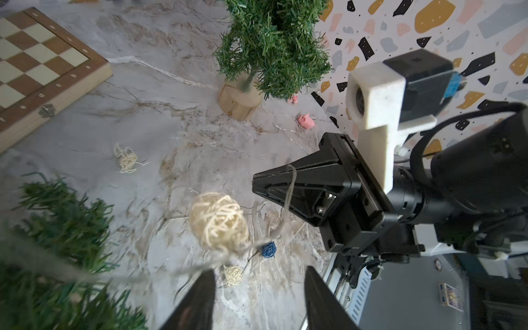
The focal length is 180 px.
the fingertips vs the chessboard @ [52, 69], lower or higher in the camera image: lower
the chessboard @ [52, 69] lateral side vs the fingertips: left
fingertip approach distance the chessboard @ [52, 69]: 247 mm
